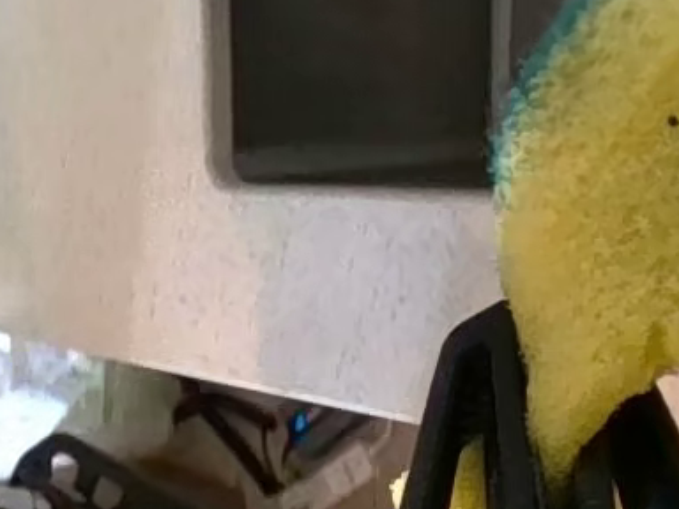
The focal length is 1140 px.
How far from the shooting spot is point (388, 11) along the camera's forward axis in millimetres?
687

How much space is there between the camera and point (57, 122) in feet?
2.323

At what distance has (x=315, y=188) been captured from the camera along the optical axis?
554 millimetres

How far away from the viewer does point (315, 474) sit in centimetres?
183.9

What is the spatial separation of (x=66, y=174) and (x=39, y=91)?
0.185 feet

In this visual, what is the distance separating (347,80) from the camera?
2.186 ft

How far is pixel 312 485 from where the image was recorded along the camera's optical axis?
72.66 inches

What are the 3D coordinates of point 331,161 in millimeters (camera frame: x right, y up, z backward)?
(-4, 50, -649)

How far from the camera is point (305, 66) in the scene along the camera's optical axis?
643 millimetres

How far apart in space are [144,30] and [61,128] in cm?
9.9

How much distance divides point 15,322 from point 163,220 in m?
0.181

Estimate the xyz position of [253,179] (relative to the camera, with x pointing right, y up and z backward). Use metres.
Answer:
(-0.043, 0.037, -0.604)

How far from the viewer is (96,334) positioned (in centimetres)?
68.6

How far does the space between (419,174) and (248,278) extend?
14.5cm

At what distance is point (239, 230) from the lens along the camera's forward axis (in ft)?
1.922

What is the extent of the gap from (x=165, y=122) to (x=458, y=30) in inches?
8.00

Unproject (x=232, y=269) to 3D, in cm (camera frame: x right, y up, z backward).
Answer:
(-5.4, -0.9, -59.2)
